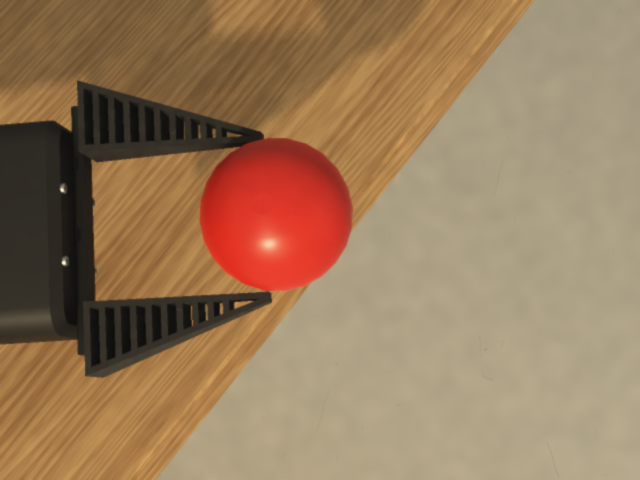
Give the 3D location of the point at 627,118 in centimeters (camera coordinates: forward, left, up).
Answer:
(168.4, -38.8, 15.3)

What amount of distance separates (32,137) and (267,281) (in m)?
0.129

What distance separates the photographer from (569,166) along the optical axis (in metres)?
1.657

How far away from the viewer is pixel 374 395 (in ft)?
5.028

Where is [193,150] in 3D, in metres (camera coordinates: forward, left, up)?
(0.639, 0.061, 0.043)

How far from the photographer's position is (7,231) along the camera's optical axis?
61.2 centimetres

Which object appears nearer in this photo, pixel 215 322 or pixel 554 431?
pixel 215 322

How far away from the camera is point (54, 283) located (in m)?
0.608

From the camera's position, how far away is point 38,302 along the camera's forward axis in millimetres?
606

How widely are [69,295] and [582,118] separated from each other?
1174mm

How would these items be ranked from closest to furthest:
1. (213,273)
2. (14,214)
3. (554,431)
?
(14,214)
(213,273)
(554,431)

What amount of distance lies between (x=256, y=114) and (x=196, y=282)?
118 mm

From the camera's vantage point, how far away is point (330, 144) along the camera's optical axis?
31.67 inches

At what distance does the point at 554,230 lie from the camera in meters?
1.616

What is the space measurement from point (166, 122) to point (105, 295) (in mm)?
162

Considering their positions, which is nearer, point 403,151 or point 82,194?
point 82,194

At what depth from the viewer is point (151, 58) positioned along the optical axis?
2.772 feet

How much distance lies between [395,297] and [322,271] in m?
0.986

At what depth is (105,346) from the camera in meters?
0.615

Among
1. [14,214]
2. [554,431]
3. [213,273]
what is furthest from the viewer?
[554,431]

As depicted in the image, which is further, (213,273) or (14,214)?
(213,273)

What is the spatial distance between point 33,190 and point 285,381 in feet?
3.146

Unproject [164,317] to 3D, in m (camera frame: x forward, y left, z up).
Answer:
(0.616, 0.072, -0.036)
